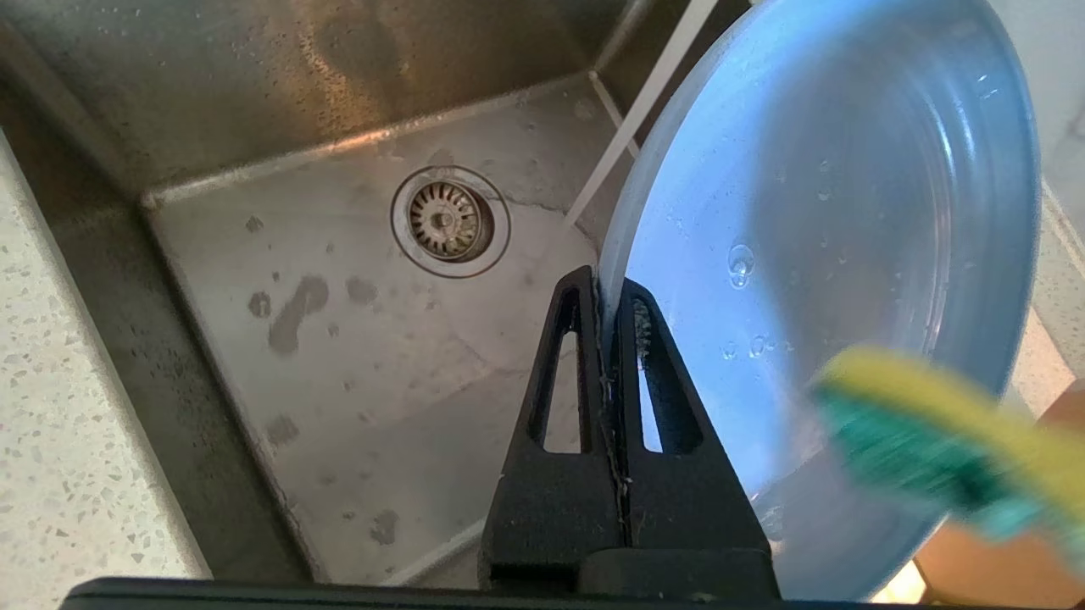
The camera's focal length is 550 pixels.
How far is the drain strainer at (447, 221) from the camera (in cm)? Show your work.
Real size ~ 11.5 cm
Opposite edges: (392, 221), (509, 221)
Size in pixels = 509 - 392 = 117 px
Distance = focal length * real size / size in pixels = 550 * 11.5 / 117 = 54.1 cm
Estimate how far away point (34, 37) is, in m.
0.30
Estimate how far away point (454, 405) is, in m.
0.49
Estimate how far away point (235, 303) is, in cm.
45.3
